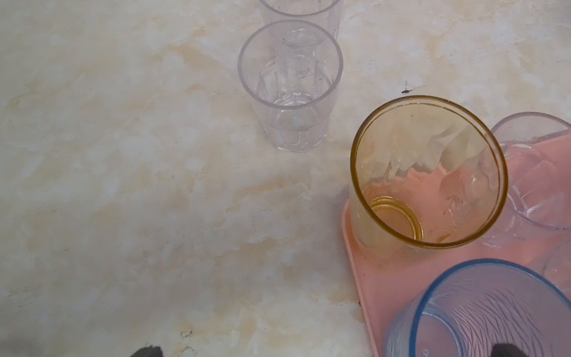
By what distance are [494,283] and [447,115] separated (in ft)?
0.29

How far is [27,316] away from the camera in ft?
1.05

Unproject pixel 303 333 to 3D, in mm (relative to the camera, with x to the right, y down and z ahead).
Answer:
(16, 116, 291)

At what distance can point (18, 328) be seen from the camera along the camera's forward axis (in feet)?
1.04

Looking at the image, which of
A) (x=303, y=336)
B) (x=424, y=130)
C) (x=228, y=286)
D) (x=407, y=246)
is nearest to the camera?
(x=407, y=246)

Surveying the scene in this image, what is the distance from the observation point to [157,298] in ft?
1.03

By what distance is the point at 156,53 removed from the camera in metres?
0.41

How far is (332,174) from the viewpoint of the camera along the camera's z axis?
0.34 metres

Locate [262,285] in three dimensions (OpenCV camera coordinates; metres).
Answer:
(-0.017, 0.084, 0.308)

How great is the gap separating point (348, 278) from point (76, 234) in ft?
0.80

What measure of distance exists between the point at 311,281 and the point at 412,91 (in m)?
0.21

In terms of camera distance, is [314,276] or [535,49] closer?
[314,276]

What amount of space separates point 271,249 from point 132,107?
0.21m

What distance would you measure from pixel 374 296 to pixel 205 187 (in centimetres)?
17.9

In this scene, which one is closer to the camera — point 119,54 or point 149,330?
point 149,330

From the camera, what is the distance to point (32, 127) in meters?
0.39

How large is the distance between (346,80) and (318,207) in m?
0.14

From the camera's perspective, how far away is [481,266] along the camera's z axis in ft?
0.52

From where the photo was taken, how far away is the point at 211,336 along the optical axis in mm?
298

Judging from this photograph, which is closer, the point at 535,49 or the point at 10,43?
the point at 535,49

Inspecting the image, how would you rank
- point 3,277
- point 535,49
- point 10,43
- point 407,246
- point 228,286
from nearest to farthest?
point 407,246 < point 228,286 < point 3,277 < point 535,49 < point 10,43

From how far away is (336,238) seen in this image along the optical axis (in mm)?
316

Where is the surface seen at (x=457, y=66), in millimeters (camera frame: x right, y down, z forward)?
(192, -117, 372)
